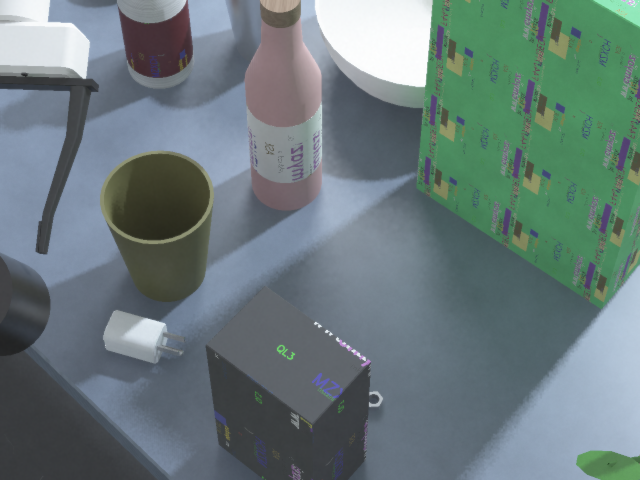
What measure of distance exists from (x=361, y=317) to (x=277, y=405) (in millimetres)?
221

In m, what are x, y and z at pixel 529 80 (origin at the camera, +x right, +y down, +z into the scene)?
(0.149, -0.114, 1.084)

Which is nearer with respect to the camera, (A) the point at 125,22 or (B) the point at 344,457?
(B) the point at 344,457

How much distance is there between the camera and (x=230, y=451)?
115.3 centimetres

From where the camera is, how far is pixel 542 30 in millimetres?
1036

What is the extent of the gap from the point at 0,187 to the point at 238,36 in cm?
24.7

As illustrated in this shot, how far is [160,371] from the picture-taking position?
119.7cm

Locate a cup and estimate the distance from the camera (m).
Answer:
[160,212], 1.234 m

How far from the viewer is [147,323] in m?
1.188

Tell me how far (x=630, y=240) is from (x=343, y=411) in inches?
11.11

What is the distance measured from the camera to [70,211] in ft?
4.202

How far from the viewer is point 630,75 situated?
1006 mm

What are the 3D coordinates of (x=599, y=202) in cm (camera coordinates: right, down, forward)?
(20.7, -2.8, 112.8)

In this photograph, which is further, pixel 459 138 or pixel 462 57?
pixel 459 138

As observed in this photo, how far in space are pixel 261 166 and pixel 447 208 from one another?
164mm

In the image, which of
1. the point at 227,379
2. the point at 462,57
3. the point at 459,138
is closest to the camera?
the point at 227,379

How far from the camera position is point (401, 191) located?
1.291 metres

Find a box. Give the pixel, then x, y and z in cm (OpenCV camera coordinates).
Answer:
(288, 393), at (-2.1, 10.2, 101.1)

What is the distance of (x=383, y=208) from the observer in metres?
1.282
